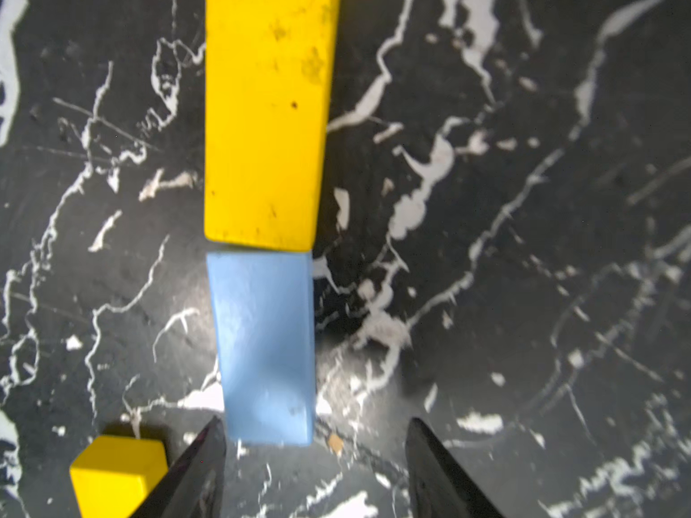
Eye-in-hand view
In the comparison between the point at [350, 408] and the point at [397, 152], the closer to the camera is the point at [397, 152].
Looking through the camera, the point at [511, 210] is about 0.091 m away.
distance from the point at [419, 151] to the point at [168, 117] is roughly 0.073 m
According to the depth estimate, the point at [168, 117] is 0.083 m from the camera.
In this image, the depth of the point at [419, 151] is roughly 0.087 m.
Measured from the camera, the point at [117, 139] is 0.085 m away.
